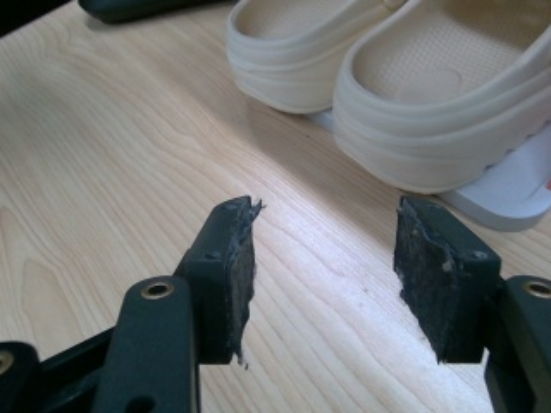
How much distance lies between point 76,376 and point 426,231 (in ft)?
0.24

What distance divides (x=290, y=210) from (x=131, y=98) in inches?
7.21

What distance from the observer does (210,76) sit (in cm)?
30.9

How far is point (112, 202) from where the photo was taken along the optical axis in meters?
0.25

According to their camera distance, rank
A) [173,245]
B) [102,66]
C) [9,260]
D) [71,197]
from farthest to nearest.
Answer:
[102,66], [71,197], [9,260], [173,245]

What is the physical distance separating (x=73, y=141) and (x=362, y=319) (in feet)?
0.83

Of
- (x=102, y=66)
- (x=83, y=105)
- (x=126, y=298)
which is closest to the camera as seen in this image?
(x=126, y=298)

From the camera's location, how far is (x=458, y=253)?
7.1cm

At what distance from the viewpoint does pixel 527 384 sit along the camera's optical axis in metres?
0.06

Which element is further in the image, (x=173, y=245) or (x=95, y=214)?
(x=95, y=214)

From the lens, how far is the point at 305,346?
0.17 metres

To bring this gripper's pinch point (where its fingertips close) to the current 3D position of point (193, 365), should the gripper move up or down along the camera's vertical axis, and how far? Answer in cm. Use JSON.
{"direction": "down", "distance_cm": 1.7}

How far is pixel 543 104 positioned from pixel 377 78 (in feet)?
0.26

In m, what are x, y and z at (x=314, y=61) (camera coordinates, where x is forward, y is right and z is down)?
(0.209, 0.022, -0.082)

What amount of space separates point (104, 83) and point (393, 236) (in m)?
0.28

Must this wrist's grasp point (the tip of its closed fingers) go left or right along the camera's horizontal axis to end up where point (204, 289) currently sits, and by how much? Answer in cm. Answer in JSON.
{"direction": "left", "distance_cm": 2.9}

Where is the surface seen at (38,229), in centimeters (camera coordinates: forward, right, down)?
(25.2, -15.5, 1.5)

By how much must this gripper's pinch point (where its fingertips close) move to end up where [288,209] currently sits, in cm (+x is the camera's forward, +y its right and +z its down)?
(10.7, -0.7, -0.5)

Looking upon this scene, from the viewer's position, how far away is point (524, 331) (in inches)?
2.30

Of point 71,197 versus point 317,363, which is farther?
point 71,197

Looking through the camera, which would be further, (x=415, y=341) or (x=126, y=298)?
(x=415, y=341)

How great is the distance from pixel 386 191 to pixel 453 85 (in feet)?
0.22

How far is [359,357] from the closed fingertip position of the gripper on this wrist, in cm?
8.5

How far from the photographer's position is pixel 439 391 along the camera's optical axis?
0.15 meters

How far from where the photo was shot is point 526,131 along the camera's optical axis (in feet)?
0.60

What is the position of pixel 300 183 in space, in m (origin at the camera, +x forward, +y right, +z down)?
(0.228, 0.016, -0.014)

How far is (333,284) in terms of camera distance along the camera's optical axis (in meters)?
0.19
